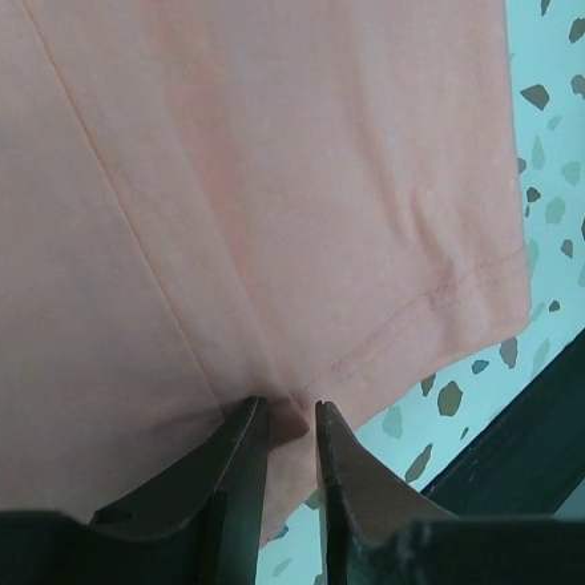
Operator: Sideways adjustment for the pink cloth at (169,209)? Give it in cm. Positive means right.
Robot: -2.6
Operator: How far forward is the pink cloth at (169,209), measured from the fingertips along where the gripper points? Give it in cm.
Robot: 1.7
